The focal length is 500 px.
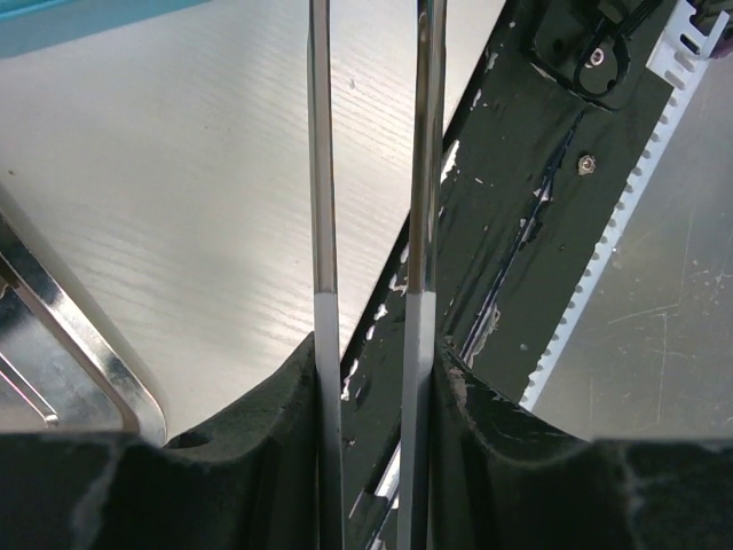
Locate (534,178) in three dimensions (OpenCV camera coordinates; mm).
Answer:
(91, -53, 265)

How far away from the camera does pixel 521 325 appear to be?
289 millimetres

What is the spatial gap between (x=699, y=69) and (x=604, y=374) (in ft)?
0.64

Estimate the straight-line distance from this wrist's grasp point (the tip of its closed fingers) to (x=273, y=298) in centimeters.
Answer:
10.5

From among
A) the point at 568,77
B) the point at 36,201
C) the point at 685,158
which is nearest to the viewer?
the point at 36,201

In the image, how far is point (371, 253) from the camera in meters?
0.25

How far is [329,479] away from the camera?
0.11 meters

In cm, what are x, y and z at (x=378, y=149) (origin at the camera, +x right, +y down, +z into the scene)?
(0.6, -6.0, 23.8)

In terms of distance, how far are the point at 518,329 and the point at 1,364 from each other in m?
0.26

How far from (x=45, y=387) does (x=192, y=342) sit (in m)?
0.06

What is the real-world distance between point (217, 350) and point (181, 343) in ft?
0.05

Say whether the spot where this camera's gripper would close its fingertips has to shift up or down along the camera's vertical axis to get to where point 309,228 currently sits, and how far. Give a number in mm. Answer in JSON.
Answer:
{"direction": "up", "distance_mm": 41}

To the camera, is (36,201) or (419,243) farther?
(36,201)

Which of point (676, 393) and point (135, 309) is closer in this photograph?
point (135, 309)

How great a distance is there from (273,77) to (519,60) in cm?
12.3

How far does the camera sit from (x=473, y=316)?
27.8 cm

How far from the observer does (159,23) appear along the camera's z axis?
0.20 m

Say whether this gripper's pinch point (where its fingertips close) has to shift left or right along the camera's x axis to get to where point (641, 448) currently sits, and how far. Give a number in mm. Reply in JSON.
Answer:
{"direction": "right", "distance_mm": 16}

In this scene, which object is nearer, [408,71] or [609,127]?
[408,71]

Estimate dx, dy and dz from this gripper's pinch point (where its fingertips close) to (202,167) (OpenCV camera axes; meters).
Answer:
(-0.074, -0.065, 0.067)

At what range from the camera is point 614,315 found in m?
0.31

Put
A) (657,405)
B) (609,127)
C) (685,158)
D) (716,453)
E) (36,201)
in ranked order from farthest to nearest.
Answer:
(657,405), (685,158), (609,127), (36,201), (716,453)

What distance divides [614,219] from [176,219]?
0.24 m

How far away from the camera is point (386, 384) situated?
27.4cm

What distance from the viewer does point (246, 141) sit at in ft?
0.72

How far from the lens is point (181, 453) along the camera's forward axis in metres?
0.06

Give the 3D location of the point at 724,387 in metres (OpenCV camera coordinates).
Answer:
(0.273, 0.086, 0.364)
